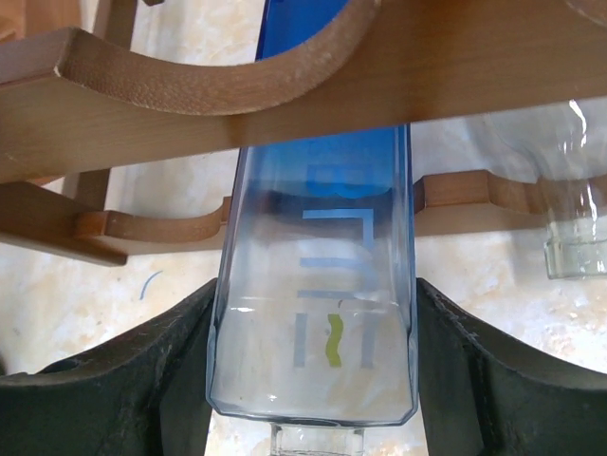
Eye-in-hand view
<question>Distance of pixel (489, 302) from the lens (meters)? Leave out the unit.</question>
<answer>0.186</answer>
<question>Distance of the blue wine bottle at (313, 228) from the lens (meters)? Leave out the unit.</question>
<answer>0.128</answer>
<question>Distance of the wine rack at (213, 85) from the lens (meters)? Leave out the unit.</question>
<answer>0.101</answer>
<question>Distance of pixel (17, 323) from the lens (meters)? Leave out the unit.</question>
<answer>0.284</answer>
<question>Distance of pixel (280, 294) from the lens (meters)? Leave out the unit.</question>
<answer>0.122</answer>
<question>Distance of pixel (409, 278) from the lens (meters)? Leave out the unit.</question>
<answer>0.118</answer>
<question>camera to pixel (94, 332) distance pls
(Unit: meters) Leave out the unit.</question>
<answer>0.260</answer>
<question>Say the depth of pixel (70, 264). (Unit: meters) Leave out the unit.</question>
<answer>0.282</answer>
